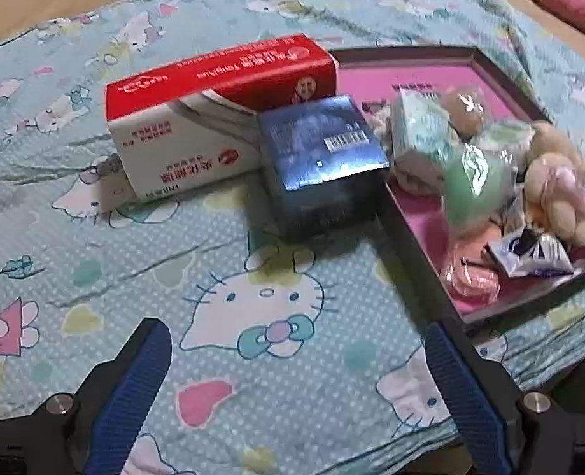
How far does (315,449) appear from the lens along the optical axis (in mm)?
213

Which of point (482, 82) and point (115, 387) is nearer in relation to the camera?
point (115, 387)

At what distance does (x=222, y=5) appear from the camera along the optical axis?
50.8cm

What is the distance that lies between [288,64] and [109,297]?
21.5cm

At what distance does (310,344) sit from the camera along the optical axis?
0.242 meters

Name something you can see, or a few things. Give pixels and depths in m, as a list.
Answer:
- green squishy [474, 184]: 0.238 m
- blue cloth [19, 219]: 0.287 m
- pink dress [560, 187]: 0.225 m
- pink floor [433, 79]: 0.403 m
- dark blue box [321, 162]: 0.248 m

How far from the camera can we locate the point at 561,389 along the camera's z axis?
0.256 meters

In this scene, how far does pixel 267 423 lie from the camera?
0.712ft

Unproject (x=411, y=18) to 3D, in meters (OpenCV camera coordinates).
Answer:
(0.182, -0.334, 0.511)

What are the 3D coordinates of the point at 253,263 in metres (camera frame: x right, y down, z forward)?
(-0.029, 0.019, 0.283)

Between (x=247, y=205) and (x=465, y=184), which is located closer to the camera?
(x=465, y=184)

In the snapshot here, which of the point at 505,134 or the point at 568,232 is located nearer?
the point at 568,232

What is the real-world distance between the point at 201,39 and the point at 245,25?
6.6 cm

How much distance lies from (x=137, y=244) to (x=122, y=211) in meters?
0.041

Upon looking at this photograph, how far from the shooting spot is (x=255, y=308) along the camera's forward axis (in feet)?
0.855

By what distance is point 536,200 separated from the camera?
247 millimetres

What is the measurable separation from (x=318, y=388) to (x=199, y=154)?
0.187m

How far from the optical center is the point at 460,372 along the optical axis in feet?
0.292
